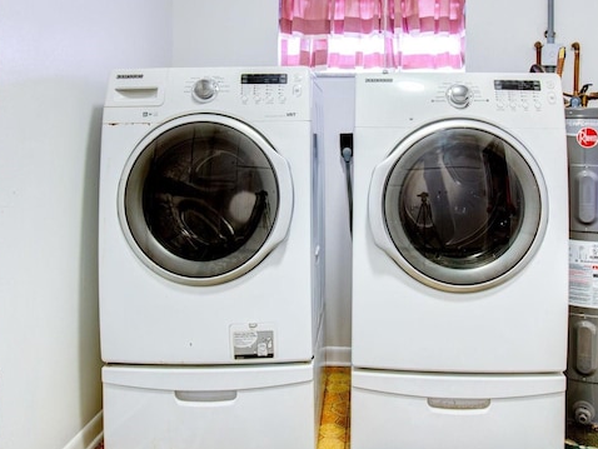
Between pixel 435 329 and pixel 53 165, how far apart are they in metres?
1.23

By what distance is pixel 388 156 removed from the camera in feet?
4.89

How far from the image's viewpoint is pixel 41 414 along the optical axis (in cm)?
143

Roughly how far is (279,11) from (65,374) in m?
1.83

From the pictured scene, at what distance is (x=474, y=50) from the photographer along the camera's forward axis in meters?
2.30

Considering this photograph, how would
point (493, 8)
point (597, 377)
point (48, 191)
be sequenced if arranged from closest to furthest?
1. point (48, 191)
2. point (597, 377)
3. point (493, 8)

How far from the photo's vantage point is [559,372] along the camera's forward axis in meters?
1.54

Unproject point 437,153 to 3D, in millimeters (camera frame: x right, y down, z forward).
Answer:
(415, -216, 1501)

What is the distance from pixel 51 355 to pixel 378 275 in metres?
1.00

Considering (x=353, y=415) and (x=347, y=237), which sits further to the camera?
(x=347, y=237)

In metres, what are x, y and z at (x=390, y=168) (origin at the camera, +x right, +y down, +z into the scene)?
(0.27, -0.17, 1.48)

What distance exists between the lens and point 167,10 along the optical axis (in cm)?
230

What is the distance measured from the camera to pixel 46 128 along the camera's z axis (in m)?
1.40

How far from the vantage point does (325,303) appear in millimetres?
2355

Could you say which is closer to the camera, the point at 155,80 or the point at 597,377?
the point at 155,80

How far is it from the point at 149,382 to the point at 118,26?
1.28 m

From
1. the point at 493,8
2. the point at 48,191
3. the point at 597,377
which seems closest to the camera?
the point at 48,191

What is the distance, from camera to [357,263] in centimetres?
152

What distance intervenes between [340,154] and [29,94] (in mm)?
1374

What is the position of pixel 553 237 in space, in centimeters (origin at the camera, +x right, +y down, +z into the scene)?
(74, 3, 148)

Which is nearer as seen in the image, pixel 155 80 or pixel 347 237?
pixel 155 80

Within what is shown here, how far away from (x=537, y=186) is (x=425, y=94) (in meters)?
0.42

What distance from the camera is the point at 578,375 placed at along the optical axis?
71.4 inches
